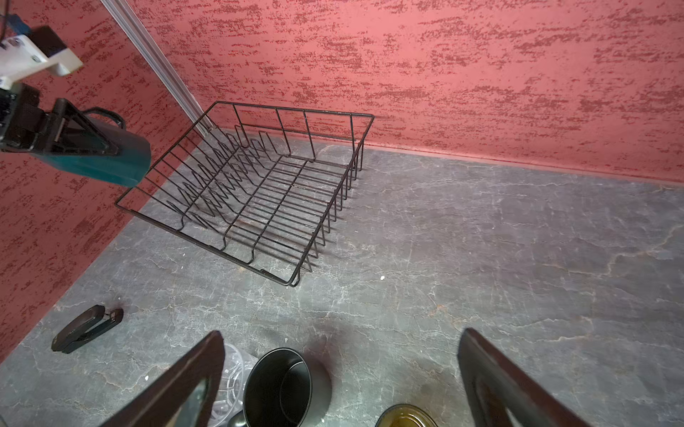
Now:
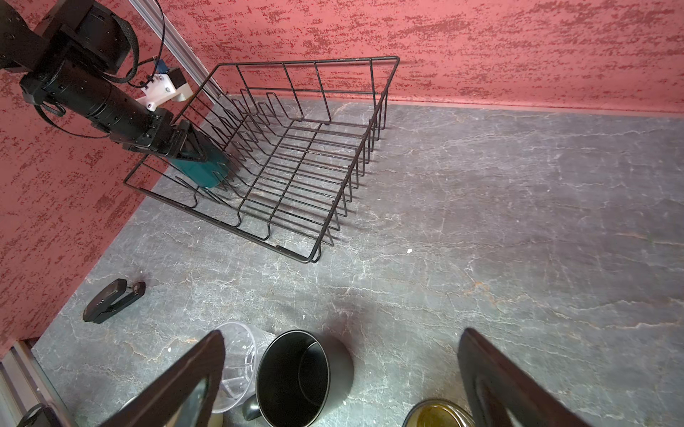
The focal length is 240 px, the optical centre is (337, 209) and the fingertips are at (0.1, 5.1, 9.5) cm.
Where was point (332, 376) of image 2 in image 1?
[313, 392]
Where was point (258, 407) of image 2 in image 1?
[245, 422]
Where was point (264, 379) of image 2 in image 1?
[251, 396]
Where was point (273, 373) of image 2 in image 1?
[259, 391]
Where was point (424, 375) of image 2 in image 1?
[394, 389]
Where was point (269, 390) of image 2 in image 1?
[254, 406]
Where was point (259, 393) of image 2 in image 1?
[246, 408]
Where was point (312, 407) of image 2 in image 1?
[292, 425]
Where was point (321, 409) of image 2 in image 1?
[303, 419]
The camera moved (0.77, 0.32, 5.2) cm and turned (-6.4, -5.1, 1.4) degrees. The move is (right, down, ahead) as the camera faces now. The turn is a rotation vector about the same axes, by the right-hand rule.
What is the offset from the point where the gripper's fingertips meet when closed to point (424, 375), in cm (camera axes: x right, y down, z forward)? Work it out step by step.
Same point in image 1: (394, 389)
Lens distortion: small
Corrected for the turn = (394, 389) rotated by (6.4, 5.1, -1.4) degrees = (416, 352)
Disparity in y = 352 − 375 = -23 px
Pixels from centre = 352 − 209 = 143 px
Depth = (focal length × move down − pixels from centre × move ahead) / disparity = (240 × 0.32 − 143 × 5.2) / (-23) = (76.8 − 743.6) / (-23) = -666.8 / (-23) = 29.0 cm
Right of the camera ≈ 10.5 cm
Down from the camera ≈ 18.8 cm
Offset = (right, down, depth) − fingertips = (10.5, 18.8, 29.0) − (0.1, 5.1, 9.5) = (10.4, 13.7, 19.5) cm
Would the fingertips close on that exact spot? no
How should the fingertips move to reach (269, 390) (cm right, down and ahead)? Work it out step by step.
Same point in image 1: (254, 406)
Lens distortion: small
Corrected for the turn = (254, 406) rotated by (6.4, 5.1, -1.4) degrees = (287, 362)
Disparity in y = 362 − 390 = -28 px
Pixels from centre = 362 − 209 = 153 px
Depth = (focal length × move down − pixels from centre × move ahead) / disparity = (240 × 0.32 − 153 × 5.2) / (-28) = (76.8 − 795.6) / (-28) = -718.8 / (-28) = 25.7 cm
Right of the camera ≈ -7.4 cm
Down from the camera ≈ 18.1 cm
Offset = (right, down, depth) − fingertips = (-7.4, 18.1, 25.7) − (0.1, 5.1, 9.5) = (-7.5, 13.0, 16.2) cm
Would the fingertips close on that exact spot? no
